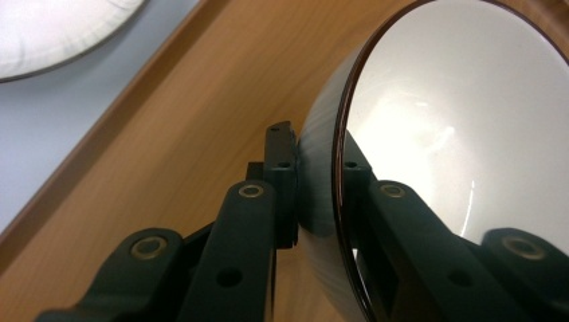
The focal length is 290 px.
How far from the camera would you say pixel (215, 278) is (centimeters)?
5.0 cm

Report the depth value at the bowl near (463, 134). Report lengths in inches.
5.8 in

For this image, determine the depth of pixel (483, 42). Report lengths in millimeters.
117 mm

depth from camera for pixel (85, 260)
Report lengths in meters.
0.144 m

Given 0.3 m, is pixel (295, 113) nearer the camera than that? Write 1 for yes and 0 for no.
1

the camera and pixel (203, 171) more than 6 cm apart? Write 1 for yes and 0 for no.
1

